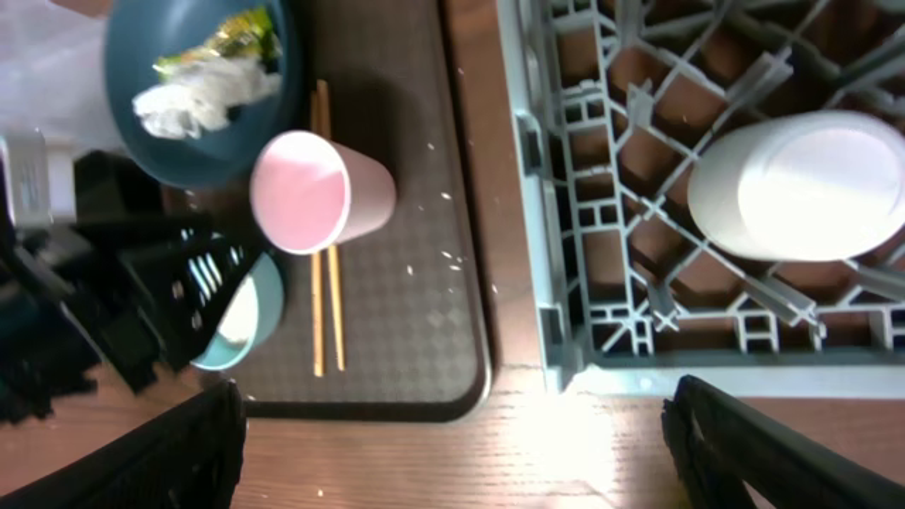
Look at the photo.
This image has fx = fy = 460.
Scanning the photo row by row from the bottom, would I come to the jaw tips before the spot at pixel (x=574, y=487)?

no

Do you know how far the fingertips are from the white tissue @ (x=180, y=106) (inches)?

15.8 in

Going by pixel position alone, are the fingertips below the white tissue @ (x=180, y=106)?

yes

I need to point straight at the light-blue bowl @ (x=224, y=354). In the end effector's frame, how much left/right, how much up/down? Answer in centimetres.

20.3 cm to the left; 18.2 cm down

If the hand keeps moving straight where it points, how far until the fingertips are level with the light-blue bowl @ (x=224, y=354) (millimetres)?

262 mm

